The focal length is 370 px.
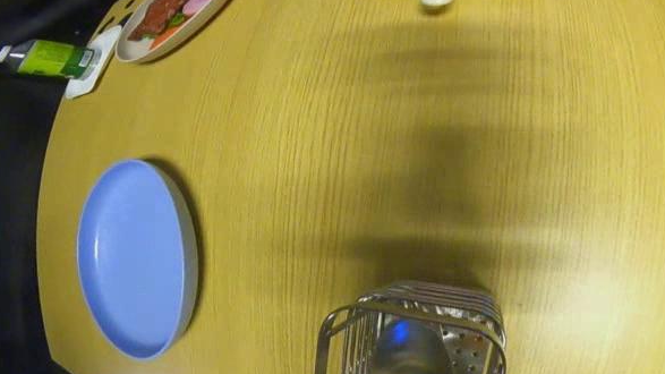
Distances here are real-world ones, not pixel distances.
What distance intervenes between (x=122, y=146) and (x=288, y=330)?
0.319 metres

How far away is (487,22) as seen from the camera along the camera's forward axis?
235 mm

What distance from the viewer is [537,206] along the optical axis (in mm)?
199

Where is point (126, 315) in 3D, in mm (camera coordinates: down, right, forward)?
(138, -237, 344)

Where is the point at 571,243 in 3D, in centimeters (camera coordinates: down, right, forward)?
(3.2, 14.0, 18.5)

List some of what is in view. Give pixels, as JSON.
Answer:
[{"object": "wire cutlery holder", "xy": [479, 365]}]

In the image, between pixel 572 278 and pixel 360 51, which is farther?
pixel 360 51

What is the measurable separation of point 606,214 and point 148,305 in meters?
0.399

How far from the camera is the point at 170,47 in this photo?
0.368m

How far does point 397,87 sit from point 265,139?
11.0 cm

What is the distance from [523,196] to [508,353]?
11.4 cm

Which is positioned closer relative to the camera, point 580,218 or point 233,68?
point 580,218

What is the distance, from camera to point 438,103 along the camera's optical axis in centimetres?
23.8

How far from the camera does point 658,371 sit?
13.8 cm

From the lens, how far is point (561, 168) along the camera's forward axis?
196 mm

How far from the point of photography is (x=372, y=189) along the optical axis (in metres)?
0.247

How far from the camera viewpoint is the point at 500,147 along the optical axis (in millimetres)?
215

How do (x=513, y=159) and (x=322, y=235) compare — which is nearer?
(x=513, y=159)
